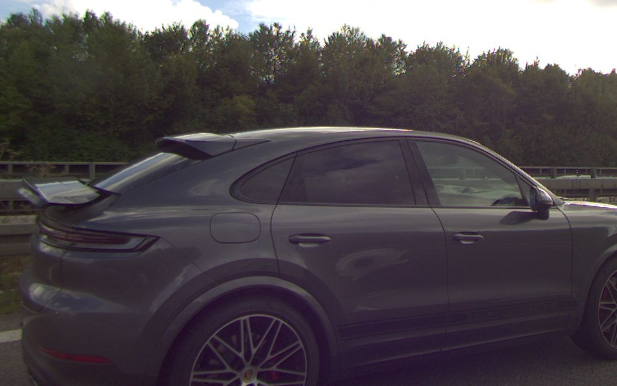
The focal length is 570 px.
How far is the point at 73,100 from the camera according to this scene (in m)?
54.2

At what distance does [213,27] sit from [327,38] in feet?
48.7

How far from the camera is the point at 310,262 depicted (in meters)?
3.12

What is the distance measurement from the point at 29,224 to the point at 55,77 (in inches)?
2317

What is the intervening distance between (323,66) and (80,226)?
225 feet

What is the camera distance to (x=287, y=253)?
3017 millimetres

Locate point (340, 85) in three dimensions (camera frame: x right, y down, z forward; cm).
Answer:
(355, -1134, 6180)

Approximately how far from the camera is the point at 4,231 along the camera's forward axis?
2.57m

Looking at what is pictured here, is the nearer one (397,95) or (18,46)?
(18,46)

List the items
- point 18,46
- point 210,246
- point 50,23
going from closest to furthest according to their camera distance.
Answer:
1. point 210,246
2. point 18,46
3. point 50,23

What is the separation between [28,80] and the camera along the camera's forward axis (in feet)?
186

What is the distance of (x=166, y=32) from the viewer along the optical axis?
69.2m

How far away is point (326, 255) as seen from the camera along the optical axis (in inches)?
122

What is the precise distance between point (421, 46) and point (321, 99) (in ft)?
70.5

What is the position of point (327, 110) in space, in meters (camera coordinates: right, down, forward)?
(2.13, -8.42, 60.13)

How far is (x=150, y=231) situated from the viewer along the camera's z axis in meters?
2.68

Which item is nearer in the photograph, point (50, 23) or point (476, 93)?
point (50, 23)

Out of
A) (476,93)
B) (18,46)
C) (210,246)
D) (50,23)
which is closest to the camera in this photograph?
(210,246)

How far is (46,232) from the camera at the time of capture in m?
2.65

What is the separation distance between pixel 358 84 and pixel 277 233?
6475 cm

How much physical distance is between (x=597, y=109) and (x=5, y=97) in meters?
69.1

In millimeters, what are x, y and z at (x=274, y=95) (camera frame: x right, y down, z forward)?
(-3622, -10527, 64000)

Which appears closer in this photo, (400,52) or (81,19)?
(81,19)
